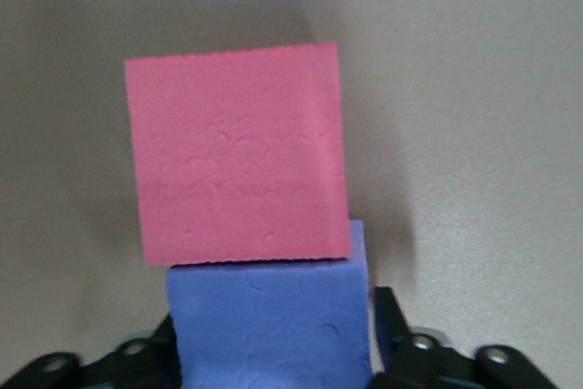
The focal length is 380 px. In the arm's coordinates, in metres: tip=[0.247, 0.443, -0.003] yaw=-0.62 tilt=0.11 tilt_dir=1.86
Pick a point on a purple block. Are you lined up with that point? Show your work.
Purple block: at (269, 327)
Where the gripper would land: (289, 299)
Error right in the image ≈ 0.001 m
Error up in the image ≈ 0.013 m, ignoring height (the point only appears below the landing spot because of the viewpoint)
Image right, in the arm's axes = (cos(yaw), sin(yaw)) = (cos(-0.62), sin(-0.62)) = (0.814, -0.581)
Image up, in the arm's axes = (-sin(yaw), cos(yaw)) = (0.581, 0.814)
Move = error right × image right + error up × image up = 0.001 × (0.814, -0.581) + 0.013 × (0.581, 0.814) = (0.008, 0.010) m
Target = tip + move = (0.247, 0.443) + (0.008, 0.010) = (0.255, 0.453) m
Length of the move = √(0.008² + 0.010²) = 0.013 m
Lined up (within 0.02 m)? 0.013 < 0.02, so yes
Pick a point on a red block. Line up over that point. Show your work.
Red block: at (240, 150)
Where the gripper would land: (289, 299)
Error right in the image ≈ -0.005 m
Error up in the image ≈ 0.066 m
Image right, in the arm's axes = (cos(yaw), sin(yaw)) = (cos(-0.62), sin(-0.62)) = (0.814, -0.581)
Image up, in the arm's axes = (-sin(yaw), cos(yaw)) = (0.581, 0.814)
Move = error right × image right + error up × image up = -0.005 × (0.814, -0.581) + 0.066 × (0.581, 0.814) = (0.034, 0.057) m
Target = tip + move = (0.247, 0.443) + (0.034, 0.057) = (0.281, 0.500) m
Length of the move = √(0.034² + 0.057²) = 0.066 m
Lined up before moving (within 0.02 m)? 0.066 ≥ 0.02, so no
